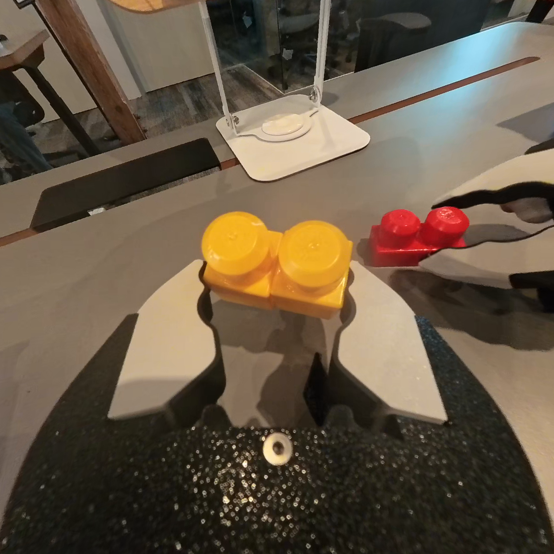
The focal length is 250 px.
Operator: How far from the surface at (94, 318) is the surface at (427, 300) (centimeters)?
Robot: About 27.3cm.
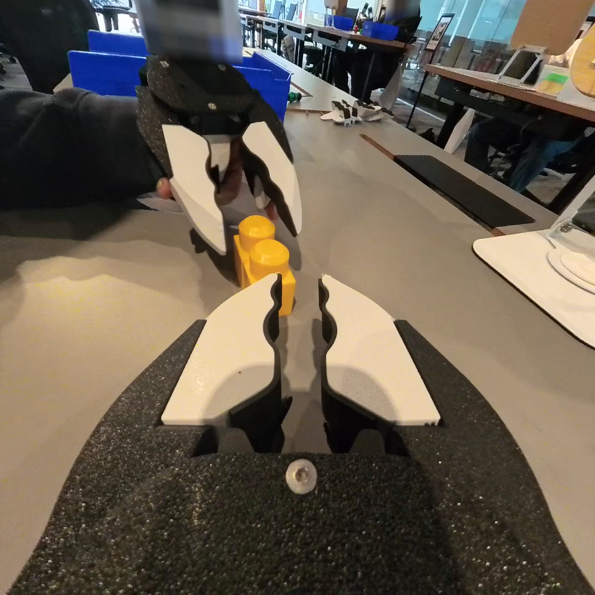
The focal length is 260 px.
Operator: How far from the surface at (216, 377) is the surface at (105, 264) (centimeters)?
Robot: About 21.5cm.
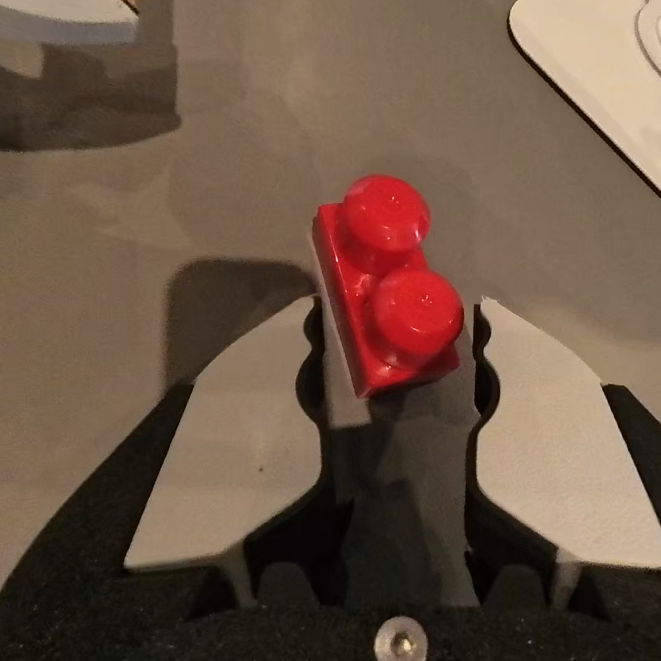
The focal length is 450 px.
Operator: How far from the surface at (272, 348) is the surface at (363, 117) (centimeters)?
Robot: About 13.1cm.
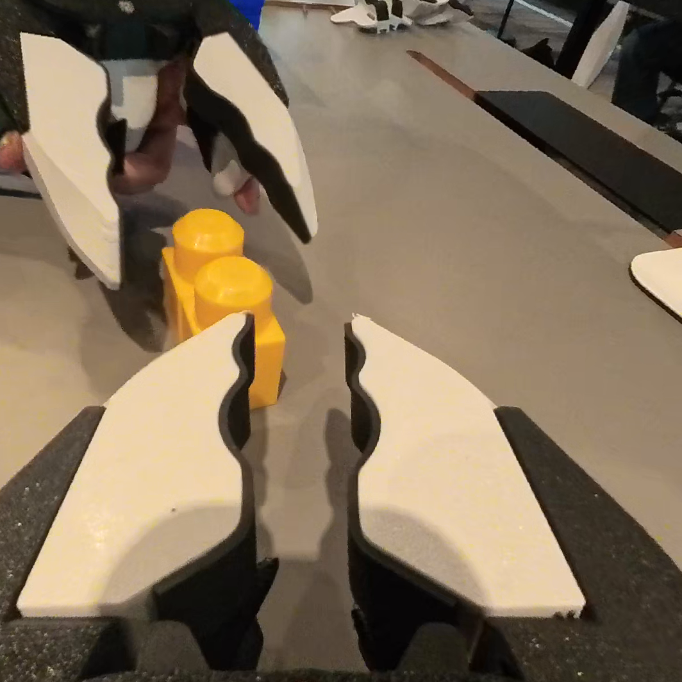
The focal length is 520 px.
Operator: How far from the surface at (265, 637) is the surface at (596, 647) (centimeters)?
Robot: About 11.5cm.
